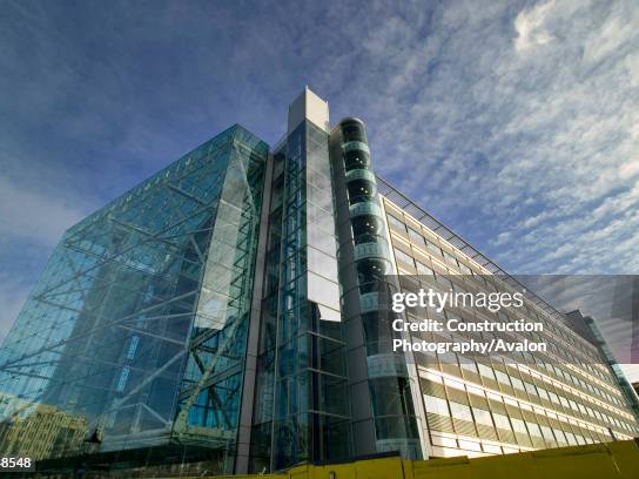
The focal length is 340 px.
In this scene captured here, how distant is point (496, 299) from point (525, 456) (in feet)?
161

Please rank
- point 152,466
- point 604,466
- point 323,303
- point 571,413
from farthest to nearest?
point 571,413 > point 323,303 > point 152,466 > point 604,466

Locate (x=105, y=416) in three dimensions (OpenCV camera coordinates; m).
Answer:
(-11.15, 9.18, 17.66)

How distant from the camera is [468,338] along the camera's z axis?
107 feet

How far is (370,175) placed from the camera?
90.0 feet

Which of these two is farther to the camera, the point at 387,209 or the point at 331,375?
the point at 387,209

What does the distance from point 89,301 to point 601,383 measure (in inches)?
3547

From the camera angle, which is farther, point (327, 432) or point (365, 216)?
point (365, 216)

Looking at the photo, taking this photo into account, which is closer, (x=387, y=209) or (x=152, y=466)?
(x=152, y=466)

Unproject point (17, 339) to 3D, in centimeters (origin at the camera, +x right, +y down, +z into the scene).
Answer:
(-2633, 872, 2942)

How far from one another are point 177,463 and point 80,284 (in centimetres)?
2148

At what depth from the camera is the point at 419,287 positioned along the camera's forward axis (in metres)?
30.0

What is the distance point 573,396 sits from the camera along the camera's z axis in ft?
167

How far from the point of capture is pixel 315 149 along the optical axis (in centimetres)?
2784

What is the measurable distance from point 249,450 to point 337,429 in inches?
178

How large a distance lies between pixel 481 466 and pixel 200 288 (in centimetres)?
1755

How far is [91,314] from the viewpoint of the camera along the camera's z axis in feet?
85.3

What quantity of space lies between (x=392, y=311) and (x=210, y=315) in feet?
35.1

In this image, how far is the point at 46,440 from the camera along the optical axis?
1879 centimetres

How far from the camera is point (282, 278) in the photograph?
72.2 ft

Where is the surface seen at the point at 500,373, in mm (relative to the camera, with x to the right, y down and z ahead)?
(17638, 13067, 33730)

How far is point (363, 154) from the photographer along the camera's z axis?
93.9 ft

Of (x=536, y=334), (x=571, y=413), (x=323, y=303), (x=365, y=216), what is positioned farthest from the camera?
(x=536, y=334)
